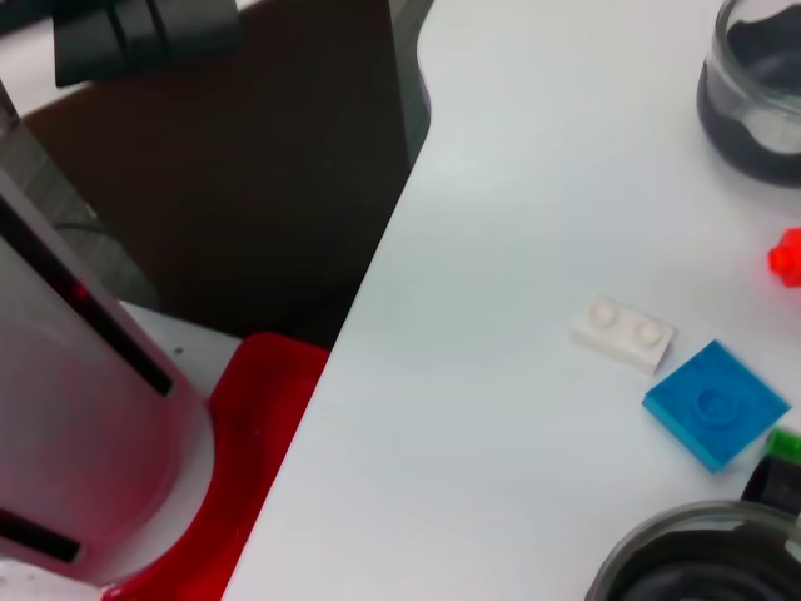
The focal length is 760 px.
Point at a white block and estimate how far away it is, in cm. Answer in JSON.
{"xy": [622, 333], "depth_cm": 27.2}
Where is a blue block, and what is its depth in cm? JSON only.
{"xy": [716, 403], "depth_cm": 25.3}
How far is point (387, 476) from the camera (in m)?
0.26
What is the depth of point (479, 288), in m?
0.29
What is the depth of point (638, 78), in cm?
33.2
